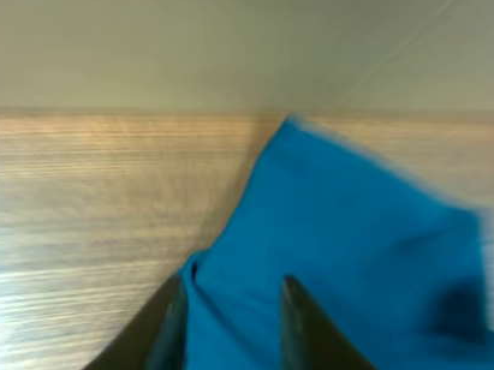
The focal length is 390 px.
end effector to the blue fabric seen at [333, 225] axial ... 14.2 cm
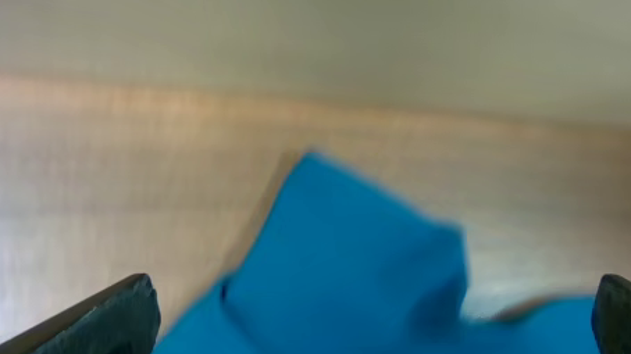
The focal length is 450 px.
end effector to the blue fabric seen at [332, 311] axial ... 17.3 cm
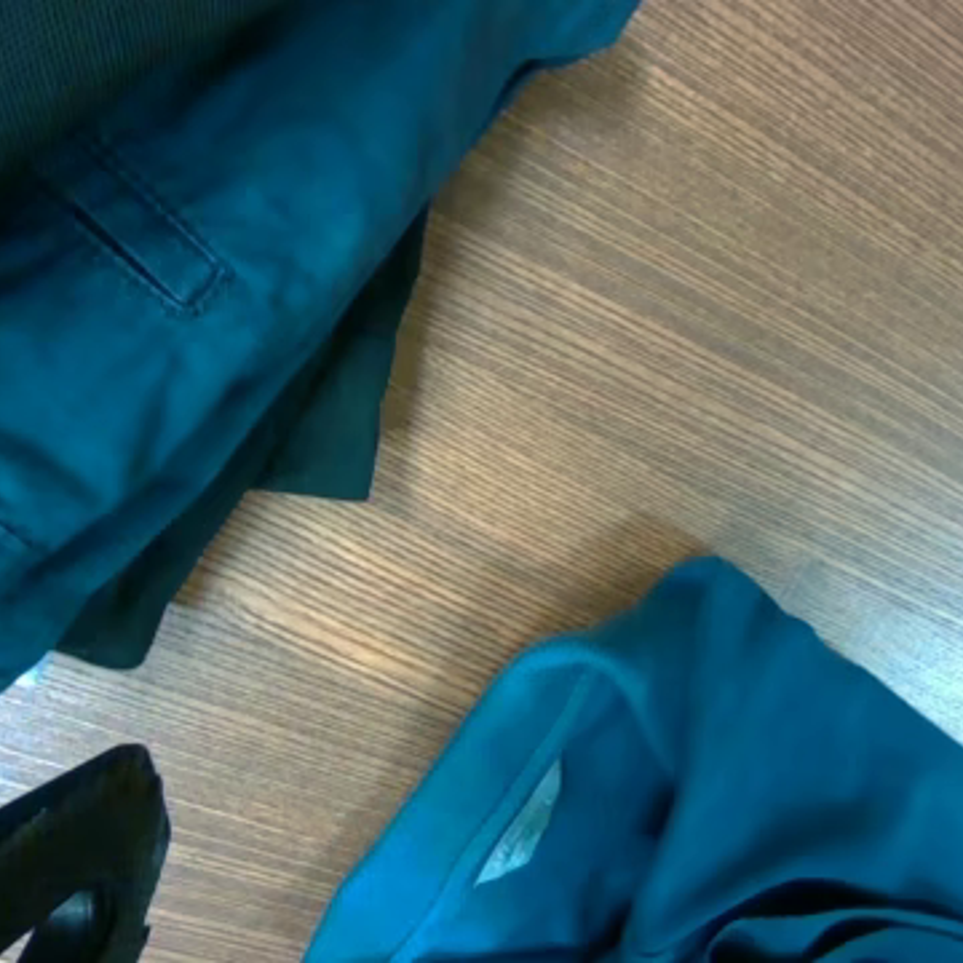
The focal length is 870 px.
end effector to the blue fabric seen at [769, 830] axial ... 11.1 cm
